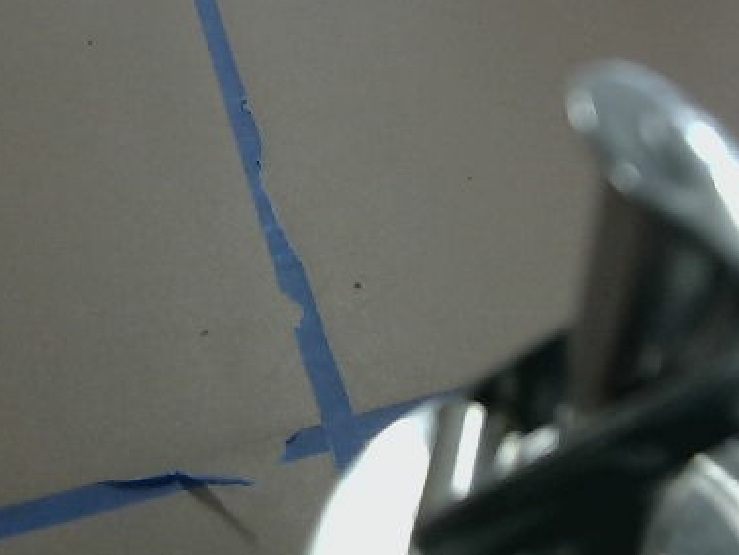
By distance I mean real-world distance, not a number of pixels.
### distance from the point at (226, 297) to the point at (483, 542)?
Roughly 19.7 centimeters

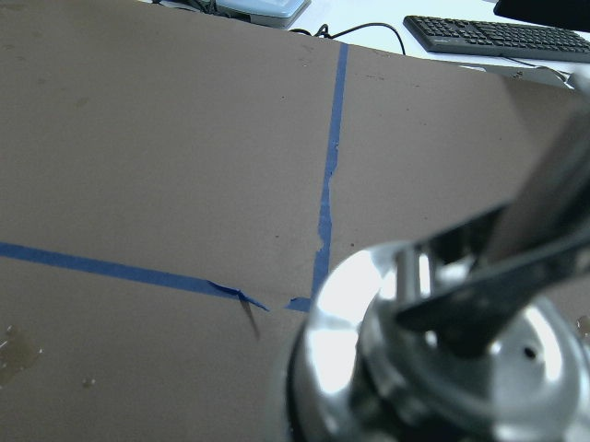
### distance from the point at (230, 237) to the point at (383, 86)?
Roughly 29.2 centimeters

